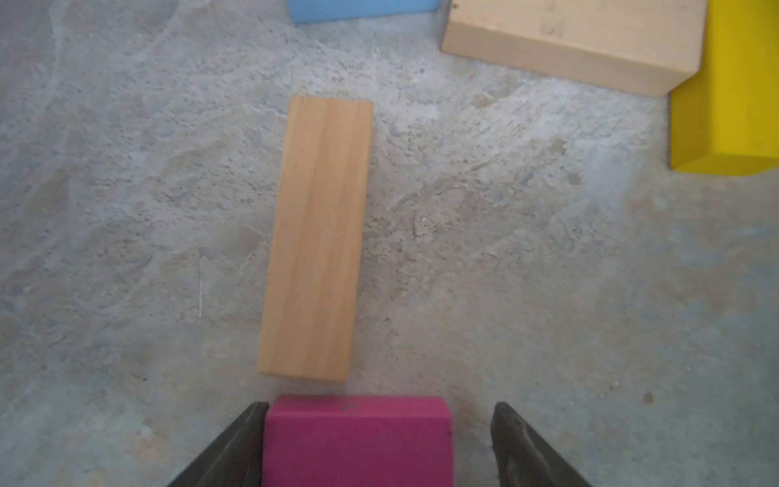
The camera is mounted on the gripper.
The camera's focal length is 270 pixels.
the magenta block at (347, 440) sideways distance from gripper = left by 1.0 cm
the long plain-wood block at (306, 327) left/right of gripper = left
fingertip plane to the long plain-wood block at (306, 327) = 0.7 cm
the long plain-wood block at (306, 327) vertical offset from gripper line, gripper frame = up by 3.0 cm
